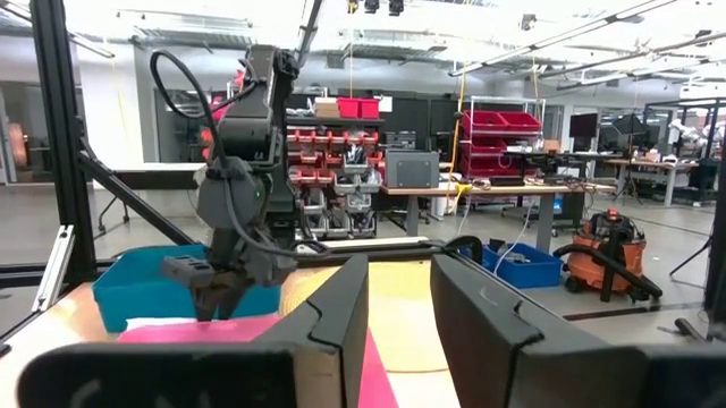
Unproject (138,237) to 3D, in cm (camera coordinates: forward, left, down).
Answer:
(332.4, 206.0, 29.7)

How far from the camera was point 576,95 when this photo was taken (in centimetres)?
491.9

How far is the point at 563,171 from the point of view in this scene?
11.025ft

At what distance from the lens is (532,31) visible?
4.609 m

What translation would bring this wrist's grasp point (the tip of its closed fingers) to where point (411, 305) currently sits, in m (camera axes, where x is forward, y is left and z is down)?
(0.483, -0.065, 0.144)

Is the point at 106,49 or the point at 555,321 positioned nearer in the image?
the point at 555,321

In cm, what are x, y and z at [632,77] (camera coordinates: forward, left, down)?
(490.9, -362.5, -172.4)

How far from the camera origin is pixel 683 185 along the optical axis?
466.8cm

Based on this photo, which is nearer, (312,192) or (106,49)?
(312,192)

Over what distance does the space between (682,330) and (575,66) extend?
3901 millimetres

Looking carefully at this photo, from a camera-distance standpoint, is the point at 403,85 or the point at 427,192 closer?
the point at 427,192

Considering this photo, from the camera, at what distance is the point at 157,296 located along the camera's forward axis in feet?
1.552

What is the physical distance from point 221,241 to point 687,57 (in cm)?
652.1

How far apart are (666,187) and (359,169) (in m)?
4.577

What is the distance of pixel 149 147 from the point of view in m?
4.555

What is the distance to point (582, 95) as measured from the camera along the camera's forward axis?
4.925 meters

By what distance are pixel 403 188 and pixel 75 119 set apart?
195.0 centimetres

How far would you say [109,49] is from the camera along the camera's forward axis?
4.331 meters

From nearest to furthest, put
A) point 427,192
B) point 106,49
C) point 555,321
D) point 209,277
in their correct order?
point 555,321, point 209,277, point 427,192, point 106,49

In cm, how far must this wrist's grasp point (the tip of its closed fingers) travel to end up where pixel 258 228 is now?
31.8

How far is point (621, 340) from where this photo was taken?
1.912 meters

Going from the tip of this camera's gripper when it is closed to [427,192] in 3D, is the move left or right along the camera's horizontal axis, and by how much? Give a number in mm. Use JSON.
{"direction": "right", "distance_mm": 396}

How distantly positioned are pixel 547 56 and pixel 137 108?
5237 millimetres

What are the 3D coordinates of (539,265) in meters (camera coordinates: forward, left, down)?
(2.513, -1.204, 0.419)

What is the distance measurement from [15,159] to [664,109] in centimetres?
802.4

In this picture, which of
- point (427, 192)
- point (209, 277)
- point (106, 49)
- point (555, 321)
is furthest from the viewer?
point (106, 49)

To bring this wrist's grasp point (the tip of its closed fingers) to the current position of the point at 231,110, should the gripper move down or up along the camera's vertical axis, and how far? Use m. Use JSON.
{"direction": "up", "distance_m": 0.132}
